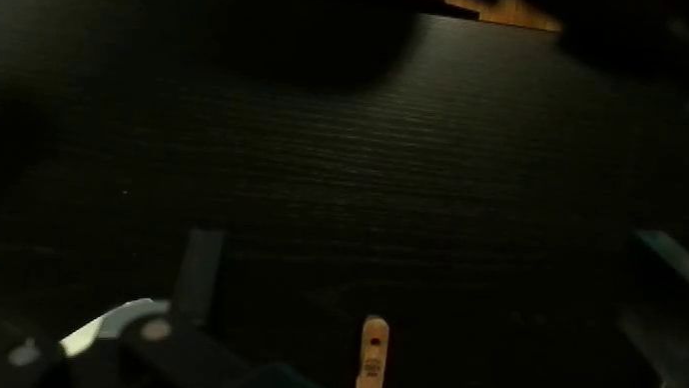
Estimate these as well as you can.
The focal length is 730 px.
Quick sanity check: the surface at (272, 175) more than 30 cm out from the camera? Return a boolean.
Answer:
True
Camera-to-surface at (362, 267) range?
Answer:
The camera is 62.0 cm from the surface at (362, 267).
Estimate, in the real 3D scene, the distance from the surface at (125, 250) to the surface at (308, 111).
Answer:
I'd say 18.4 cm.
